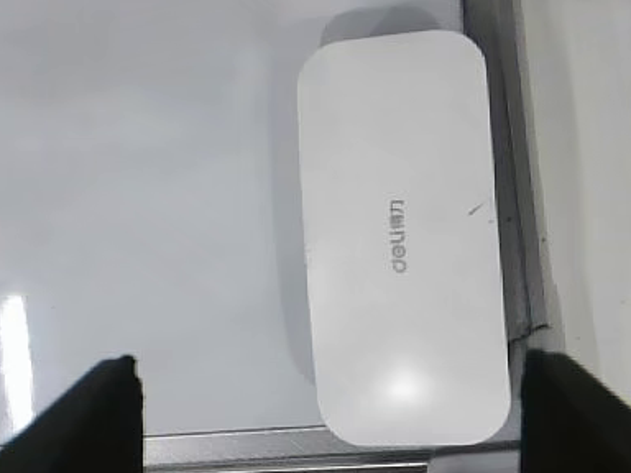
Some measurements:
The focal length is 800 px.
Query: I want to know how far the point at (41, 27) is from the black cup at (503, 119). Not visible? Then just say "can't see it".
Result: can't see it
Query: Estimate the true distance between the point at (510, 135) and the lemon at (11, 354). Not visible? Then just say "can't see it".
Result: can't see it
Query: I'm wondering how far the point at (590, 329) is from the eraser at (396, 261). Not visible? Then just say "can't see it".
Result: Approximately 7.9 centimetres.
